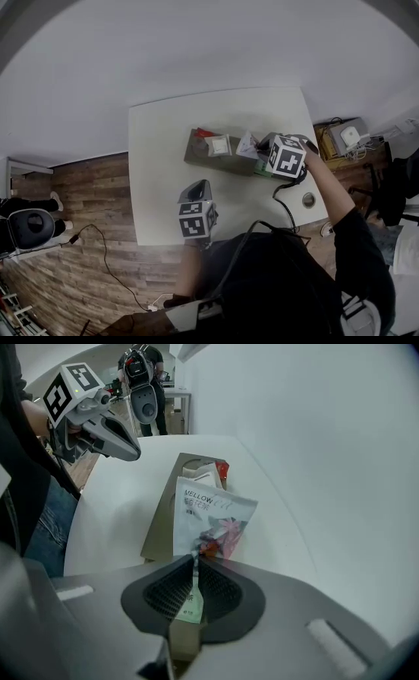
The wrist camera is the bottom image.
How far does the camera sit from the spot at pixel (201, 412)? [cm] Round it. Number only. 95
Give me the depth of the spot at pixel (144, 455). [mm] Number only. 324
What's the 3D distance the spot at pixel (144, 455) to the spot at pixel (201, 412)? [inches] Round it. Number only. 42
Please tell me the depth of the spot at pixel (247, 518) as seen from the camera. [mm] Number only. 111
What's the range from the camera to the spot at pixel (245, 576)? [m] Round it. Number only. 0.07
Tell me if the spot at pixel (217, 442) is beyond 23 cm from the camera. yes
